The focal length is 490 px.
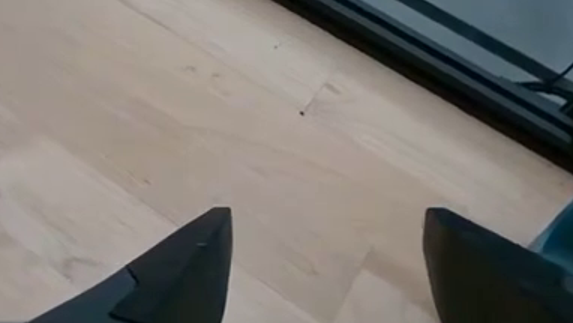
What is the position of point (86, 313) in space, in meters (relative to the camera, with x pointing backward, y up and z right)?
(-0.062, -0.019, -0.025)

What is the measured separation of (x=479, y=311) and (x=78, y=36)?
0.863ft

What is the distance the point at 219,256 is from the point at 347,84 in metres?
0.214

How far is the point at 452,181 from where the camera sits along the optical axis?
0.271m

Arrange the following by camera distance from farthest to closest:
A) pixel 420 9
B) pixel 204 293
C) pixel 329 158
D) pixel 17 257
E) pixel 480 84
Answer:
pixel 420 9 > pixel 480 84 > pixel 329 158 > pixel 17 257 > pixel 204 293

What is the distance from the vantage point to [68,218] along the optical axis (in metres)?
0.224

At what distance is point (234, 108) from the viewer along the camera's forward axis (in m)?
0.269

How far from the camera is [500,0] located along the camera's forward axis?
5.623 ft

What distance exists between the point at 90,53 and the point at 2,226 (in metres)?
0.106

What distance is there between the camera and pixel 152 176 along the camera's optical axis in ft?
0.792

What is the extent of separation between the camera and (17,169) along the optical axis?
23.1 cm

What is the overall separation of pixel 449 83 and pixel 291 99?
9.5cm

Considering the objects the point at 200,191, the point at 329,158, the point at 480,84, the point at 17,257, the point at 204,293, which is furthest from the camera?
the point at 480,84

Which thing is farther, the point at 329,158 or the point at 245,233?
the point at 329,158

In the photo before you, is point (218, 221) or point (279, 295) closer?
point (218, 221)

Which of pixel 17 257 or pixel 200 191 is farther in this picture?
pixel 200 191

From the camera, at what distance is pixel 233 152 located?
0.839 feet

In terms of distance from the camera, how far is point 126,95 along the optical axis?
0.261 meters

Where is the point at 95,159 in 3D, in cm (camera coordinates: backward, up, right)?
(-24.1, 0.1, -9.5)

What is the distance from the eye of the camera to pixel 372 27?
0.291 meters

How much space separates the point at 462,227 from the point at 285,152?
0.569 ft

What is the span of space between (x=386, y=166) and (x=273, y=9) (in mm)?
126

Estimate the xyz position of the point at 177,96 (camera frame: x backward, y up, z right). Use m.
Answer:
(-0.266, 0.036, -0.060)
